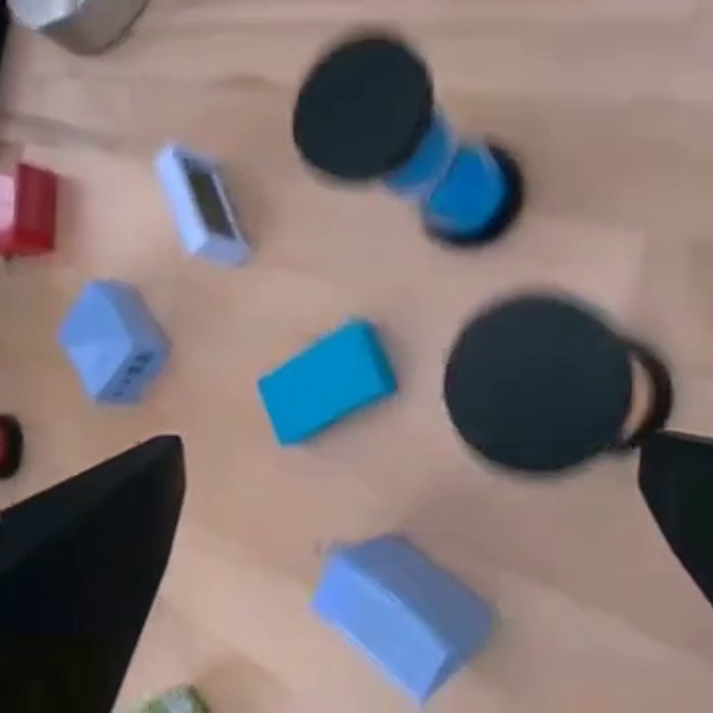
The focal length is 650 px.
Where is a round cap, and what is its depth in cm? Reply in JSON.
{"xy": [365, 101], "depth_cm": 18.7}
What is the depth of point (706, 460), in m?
0.090
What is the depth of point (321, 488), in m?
0.302
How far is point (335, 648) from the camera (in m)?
0.291
